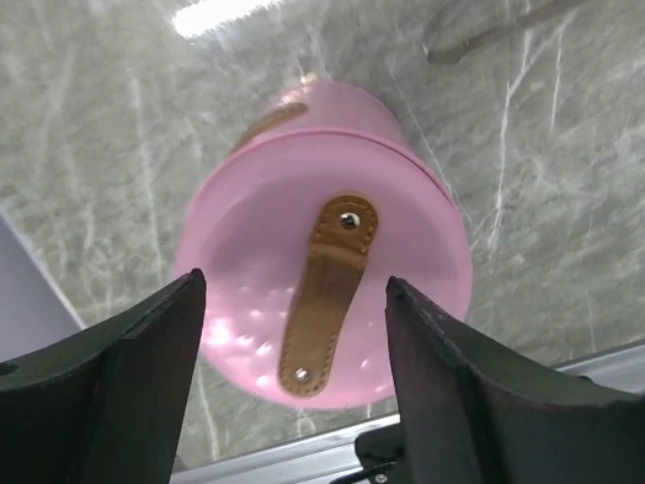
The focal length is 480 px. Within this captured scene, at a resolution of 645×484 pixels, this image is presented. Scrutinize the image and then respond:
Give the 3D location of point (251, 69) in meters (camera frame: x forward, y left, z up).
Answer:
(0.288, 0.043, 0.105)

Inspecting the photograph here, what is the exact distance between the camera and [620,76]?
0.289 metres

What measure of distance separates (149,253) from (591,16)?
31.9 cm

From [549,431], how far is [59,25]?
32.6cm

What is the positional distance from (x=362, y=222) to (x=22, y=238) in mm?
294

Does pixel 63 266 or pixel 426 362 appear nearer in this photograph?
pixel 426 362

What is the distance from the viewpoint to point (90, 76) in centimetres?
29.1

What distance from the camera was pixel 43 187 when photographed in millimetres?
322

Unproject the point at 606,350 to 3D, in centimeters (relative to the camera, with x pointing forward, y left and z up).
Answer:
(37.7, -22.0, -8.4)

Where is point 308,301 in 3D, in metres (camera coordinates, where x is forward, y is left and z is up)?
(0.160, 0.005, -0.019)

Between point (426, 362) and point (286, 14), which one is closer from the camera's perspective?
point (426, 362)

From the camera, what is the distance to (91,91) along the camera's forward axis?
29.4 centimetres

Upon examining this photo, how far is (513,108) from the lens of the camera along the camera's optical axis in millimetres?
298

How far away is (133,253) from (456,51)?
254 mm

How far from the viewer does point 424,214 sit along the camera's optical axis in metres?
0.156

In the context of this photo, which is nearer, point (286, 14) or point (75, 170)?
point (286, 14)

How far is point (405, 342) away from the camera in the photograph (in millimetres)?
121

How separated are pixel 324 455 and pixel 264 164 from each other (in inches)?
13.56

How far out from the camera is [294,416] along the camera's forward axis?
40.9cm

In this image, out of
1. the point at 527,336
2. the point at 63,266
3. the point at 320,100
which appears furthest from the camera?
the point at 527,336

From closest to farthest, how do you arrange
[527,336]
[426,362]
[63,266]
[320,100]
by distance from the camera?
[426,362], [320,100], [63,266], [527,336]

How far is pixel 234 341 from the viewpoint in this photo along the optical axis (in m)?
0.173

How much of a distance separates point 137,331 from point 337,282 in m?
0.074
